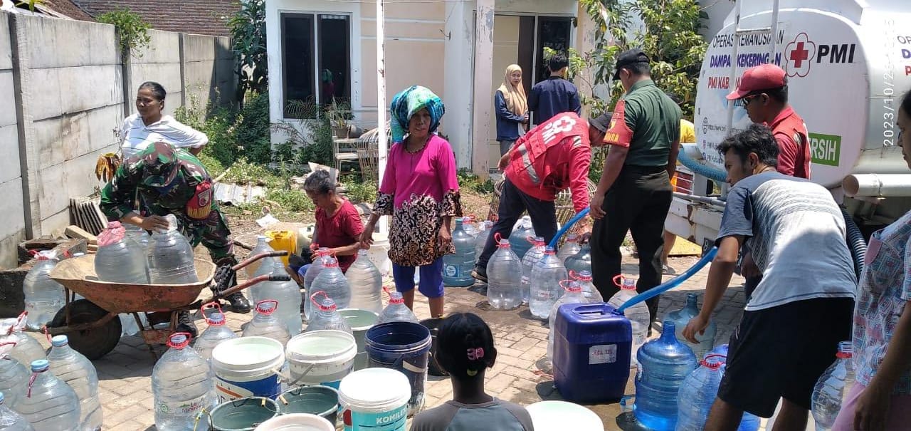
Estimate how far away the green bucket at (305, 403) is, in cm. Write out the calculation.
Opposite edges: (277, 398), (338, 410)
True size: about 32.4 cm
Apparent size = sqrt((338 - 277)^2 + (410 - 398)^2) = 62 px
Focal length: about 680 px
Distance from the camera = focal length * true size / apparent size = 680 * 32.4 / 62 = 355.4 cm
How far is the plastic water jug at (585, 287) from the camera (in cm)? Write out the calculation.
Opposite edges: (568, 271), (602, 301)
True size: about 32.7 cm
Apparent size = sqrt((602 - 568)^2 + (301 - 271)^2) = 45 px
Distance from the camera = focal length * true size / apparent size = 680 * 32.7 / 45 = 494.1 cm
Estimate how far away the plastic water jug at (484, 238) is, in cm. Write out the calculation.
Opposite edges: (489, 220), (475, 257)
True size: about 40.5 cm
Apparent size = sqrt((489 - 475)^2 + (257 - 220)^2) = 40 px
Distance from the camera = focal length * true size / apparent size = 680 * 40.5 / 40 = 688.5 cm
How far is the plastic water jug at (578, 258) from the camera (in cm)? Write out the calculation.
Opposite edges: (588, 243), (587, 271)
True size: about 25.6 cm
Apparent size = sqrt((588 - 587)^2 + (271 - 243)^2) = 28 px
Distance from the camera = focal length * true size / apparent size = 680 * 25.6 / 28 = 621.7 cm
